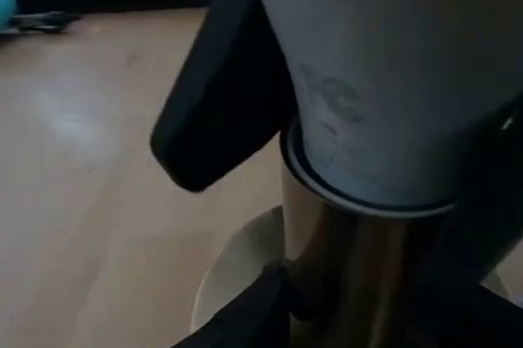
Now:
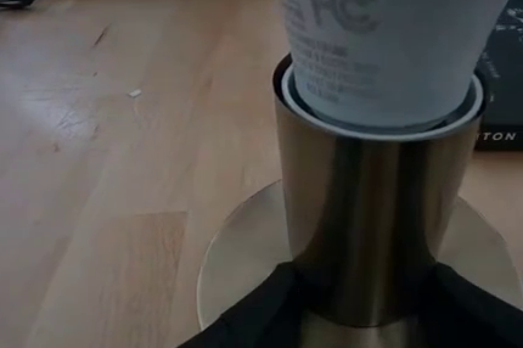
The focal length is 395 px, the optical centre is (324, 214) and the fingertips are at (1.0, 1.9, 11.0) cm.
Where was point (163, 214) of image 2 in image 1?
[193, 234]
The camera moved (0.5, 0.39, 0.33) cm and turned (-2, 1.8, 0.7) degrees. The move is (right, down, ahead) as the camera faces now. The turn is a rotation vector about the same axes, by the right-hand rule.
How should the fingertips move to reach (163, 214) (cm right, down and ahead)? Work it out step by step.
In image 1: (193, 234)
Lens distortion: small, but the parallax is too slight for a reliable depth
Depth by eye ≈ 15.8 cm
Right of the camera = (x - centre x) · depth / focal length = (163 - 324) · 15.8 / 395 = -6.4 cm
Down from the camera = (y - centre y) · depth / focal length = (214 - 214) · 15.8 / 395 = 0.0 cm
Offset = (right, down, depth) - fingertips = (-6.4, 0.0, 15.8) - (1.0, 1.9, 11.0) = (-7.4, -1.9, 4.8) cm
Is that point where the fingertips would close? no
